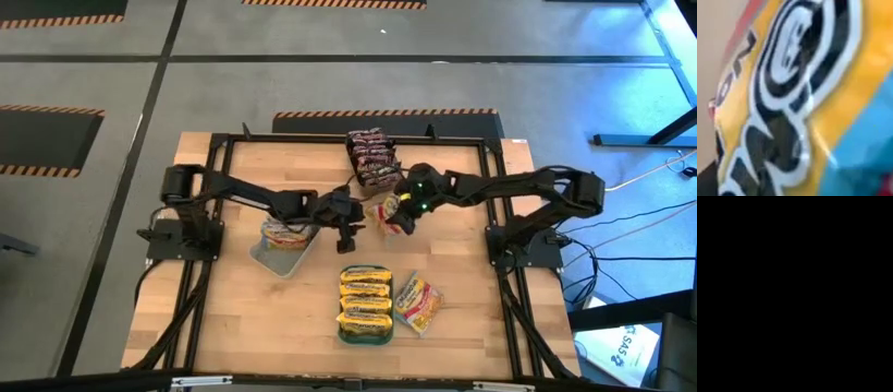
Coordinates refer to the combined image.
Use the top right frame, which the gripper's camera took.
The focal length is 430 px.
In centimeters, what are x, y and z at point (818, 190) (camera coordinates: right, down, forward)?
(0.3, 1.1, 5.2)

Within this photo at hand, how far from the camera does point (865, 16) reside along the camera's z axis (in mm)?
49

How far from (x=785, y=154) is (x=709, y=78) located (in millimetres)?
170

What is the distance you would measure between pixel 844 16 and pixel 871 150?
1.6cm

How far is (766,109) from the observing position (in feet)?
0.19

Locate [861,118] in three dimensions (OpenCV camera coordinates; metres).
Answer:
(0.007, 0.002, 0.049)

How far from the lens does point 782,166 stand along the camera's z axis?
0.06 metres

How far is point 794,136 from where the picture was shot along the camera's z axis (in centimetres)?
5.3

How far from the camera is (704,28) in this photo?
0.23 metres

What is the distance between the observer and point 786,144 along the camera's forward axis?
54 millimetres

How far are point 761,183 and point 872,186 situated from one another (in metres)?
0.02

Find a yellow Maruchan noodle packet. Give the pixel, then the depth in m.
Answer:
(873, 48), 0.048 m

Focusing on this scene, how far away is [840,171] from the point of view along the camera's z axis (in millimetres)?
50

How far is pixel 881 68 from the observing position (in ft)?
0.16
